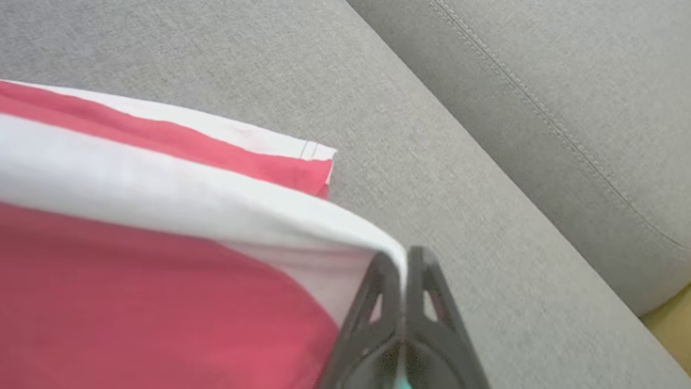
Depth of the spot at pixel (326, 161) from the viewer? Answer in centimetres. Close to 24.8 cm.
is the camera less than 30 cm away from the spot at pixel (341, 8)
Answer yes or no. No.
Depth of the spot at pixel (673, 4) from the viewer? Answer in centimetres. About 53.2 cm.
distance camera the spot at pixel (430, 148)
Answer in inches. It's roughly 12.1 in from the lens.
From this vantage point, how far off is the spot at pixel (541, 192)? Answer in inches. It's roughly 17.1 in from the lens.
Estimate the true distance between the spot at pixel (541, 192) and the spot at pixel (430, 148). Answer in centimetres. About 18.5 cm, straight-line.
